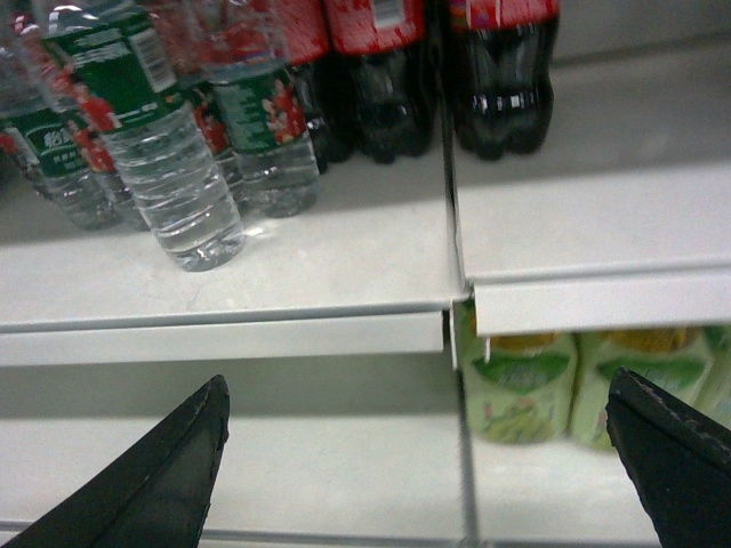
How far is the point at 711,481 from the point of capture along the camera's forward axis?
71 millimetres

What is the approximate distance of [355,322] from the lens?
296 millimetres

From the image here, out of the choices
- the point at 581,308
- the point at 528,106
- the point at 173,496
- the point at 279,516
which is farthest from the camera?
the point at 279,516

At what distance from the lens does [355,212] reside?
0.39 meters

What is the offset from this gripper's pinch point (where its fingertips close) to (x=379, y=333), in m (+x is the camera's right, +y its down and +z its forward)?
(-0.005, 0.010, 0.195)

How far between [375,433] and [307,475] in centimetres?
8.6

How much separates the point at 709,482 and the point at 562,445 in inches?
16.50

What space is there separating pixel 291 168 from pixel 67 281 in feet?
0.69

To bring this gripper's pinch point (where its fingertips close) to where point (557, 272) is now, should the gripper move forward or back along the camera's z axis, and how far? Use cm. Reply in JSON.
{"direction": "forward", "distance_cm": 17.5}

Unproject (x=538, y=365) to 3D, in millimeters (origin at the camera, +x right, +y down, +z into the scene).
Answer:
(133, 67, 366)

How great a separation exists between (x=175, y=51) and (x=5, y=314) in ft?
0.80

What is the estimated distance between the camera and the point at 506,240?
31.0cm

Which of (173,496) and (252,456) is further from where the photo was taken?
(252,456)

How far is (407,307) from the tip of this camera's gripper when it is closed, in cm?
19.5

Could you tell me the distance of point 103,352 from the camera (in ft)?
1.10

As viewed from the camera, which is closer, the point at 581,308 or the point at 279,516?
the point at 581,308

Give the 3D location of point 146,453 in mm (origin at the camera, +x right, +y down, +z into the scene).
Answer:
(-38, 28, 75)

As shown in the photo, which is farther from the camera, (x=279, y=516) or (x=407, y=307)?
(x=279, y=516)

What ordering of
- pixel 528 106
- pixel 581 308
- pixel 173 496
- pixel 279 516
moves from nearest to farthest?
pixel 173 496 → pixel 581 308 → pixel 528 106 → pixel 279 516

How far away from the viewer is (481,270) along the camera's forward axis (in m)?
0.29

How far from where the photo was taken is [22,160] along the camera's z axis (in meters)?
0.42

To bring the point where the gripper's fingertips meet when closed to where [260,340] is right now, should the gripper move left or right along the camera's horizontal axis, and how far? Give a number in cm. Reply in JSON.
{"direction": "left", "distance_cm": 8.6}

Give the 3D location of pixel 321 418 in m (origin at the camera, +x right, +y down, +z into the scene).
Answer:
(-0.062, 0.161, 0.539)

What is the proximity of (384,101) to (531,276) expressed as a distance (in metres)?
0.21

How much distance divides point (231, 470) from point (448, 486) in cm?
23.9

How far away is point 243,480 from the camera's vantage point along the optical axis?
495 millimetres

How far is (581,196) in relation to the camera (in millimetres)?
339
